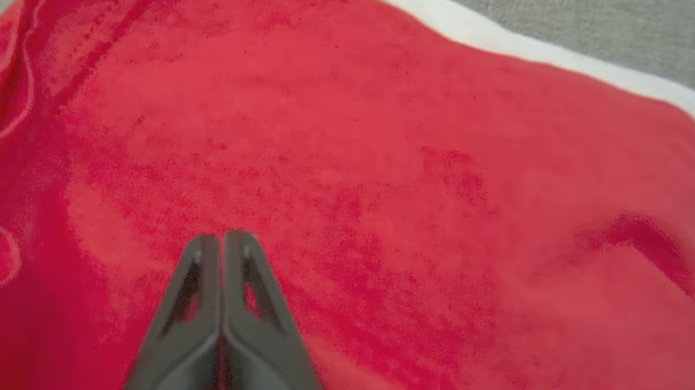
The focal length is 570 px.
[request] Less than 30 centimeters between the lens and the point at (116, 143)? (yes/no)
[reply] yes
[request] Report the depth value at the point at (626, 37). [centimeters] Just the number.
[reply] 21.6
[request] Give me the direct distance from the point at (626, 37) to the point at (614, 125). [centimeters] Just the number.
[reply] 9.4
